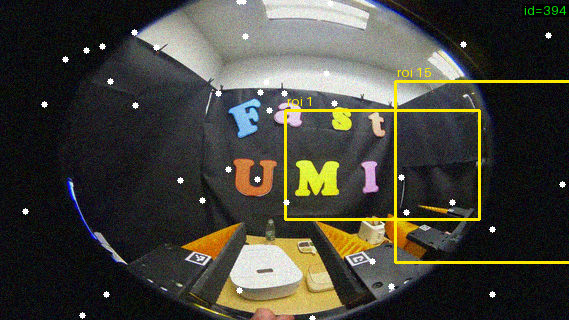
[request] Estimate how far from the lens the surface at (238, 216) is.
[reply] 91.6 centimeters.
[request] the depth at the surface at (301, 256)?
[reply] It's about 60.0 centimeters away.
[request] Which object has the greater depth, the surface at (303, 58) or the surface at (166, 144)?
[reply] Farther: the surface at (303, 58)
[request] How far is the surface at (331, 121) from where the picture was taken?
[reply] 102.4 centimeters or so.
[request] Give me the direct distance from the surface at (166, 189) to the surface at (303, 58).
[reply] About 239.3 centimeters apart.
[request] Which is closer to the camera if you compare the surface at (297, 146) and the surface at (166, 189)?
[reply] The closer one is the surface at (166, 189).
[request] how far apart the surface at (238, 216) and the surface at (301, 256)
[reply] Roughly 54.5 centimeters in a straight line.
